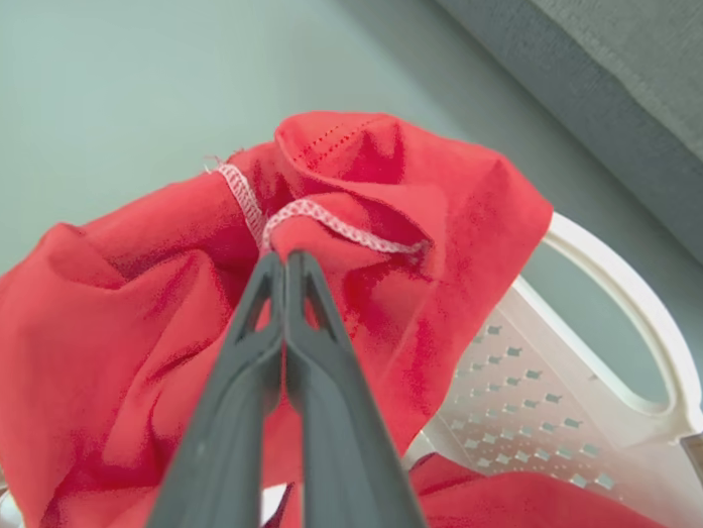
pixel (508,459) camera depth ... 24.6 centimeters
sensor-to-basket near (586,395) distance ... 20.6 centimeters
camera depth of pixel (170,37) ... 35.1 centimeters
the red clothing near (118,342) distance to camera ... 14.9 centimeters
distance from camera to pixel (607,462) ... 20.8 centimeters
depth to pixel (549,223) ... 17.7 centimeters
